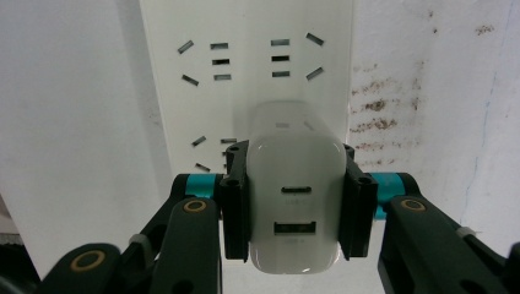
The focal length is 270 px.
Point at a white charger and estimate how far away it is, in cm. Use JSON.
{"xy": [297, 154], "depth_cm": 7.9}
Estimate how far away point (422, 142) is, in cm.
15.1
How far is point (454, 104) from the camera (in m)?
0.143
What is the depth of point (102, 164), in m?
0.166
